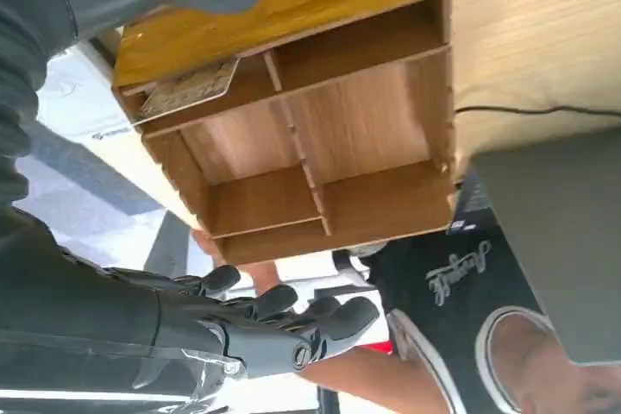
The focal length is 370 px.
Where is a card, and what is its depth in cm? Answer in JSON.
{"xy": [189, 87], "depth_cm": 20.3}
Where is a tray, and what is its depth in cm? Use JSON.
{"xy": [319, 129], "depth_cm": 29.9}
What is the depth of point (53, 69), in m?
0.260
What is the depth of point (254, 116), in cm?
29.2
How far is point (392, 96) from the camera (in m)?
0.277
